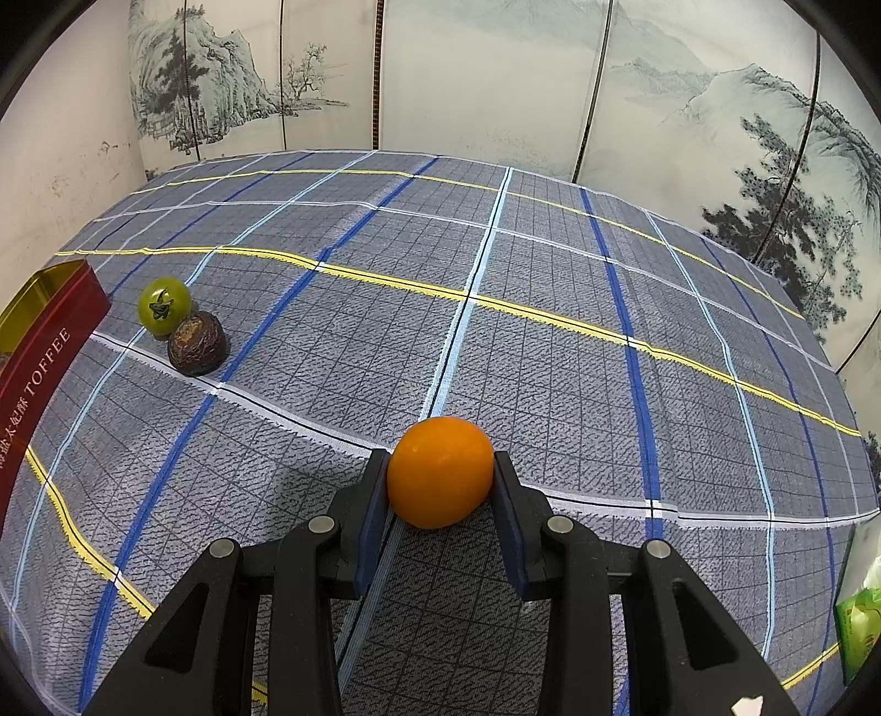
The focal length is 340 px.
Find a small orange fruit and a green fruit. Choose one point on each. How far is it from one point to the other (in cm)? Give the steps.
Small orange fruit: pixel (439, 476), depth ≈ 9.8 cm
Green fruit: pixel (163, 304), depth ≈ 14.5 cm
Offset in the image plane ≈ 17.3 cm
Depth offset = 14.5 - 9.8 = 4.7 cm
Straight-line distance = sqrt(offset in the image plane^2 + depth offset^2) = sqrt(17.3^2 + 4.7^2) = 17.9 cm
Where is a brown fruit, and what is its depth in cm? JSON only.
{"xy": [197, 344], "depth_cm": 13.7}
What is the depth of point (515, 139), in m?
0.622
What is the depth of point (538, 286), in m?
0.214
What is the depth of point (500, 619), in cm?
9.2
